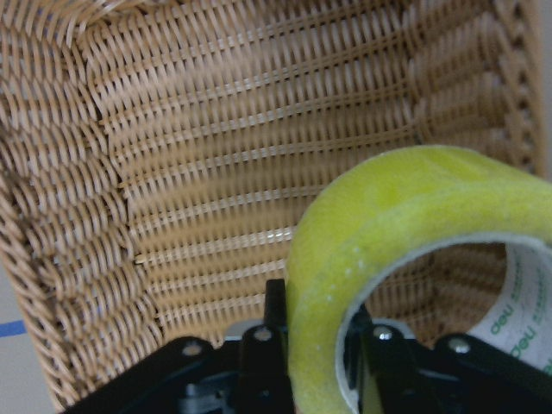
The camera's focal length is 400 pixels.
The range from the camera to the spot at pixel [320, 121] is 23.0 cm.
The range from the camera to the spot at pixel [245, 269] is 25.1 cm.
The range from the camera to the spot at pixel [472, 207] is 10.5 cm.
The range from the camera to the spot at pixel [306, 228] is 13.7 cm.
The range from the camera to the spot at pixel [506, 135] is 17.0 cm.
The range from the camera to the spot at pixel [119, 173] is 24.4 cm.
